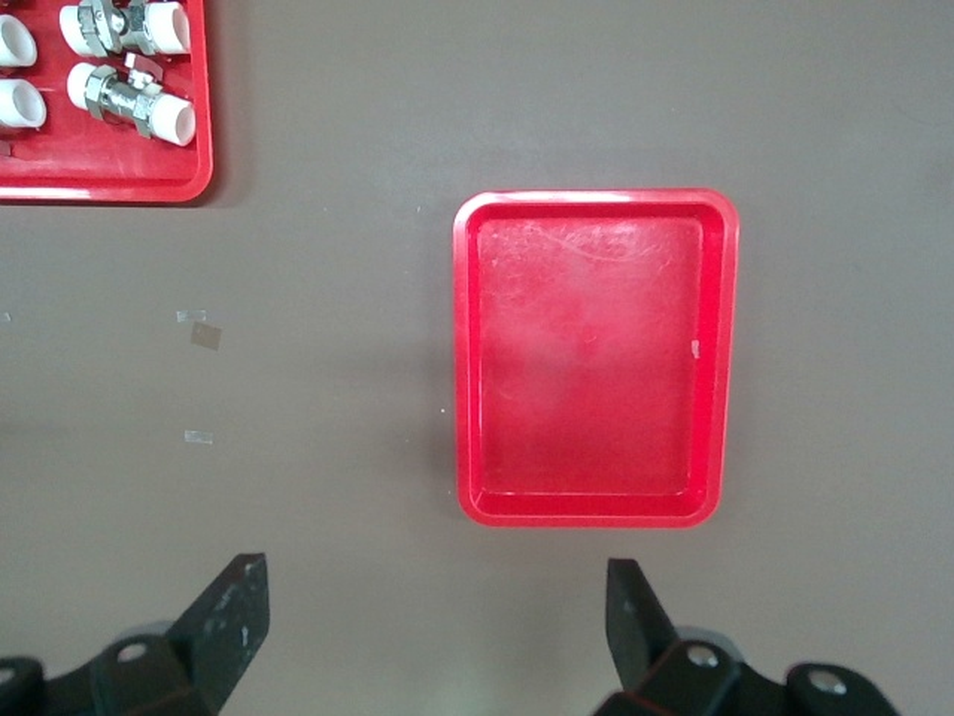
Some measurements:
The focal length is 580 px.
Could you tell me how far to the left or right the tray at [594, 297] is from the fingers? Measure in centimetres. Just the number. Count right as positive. +12.7
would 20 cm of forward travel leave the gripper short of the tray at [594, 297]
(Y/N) Y
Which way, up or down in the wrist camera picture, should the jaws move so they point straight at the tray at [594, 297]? up
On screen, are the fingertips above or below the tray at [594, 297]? below
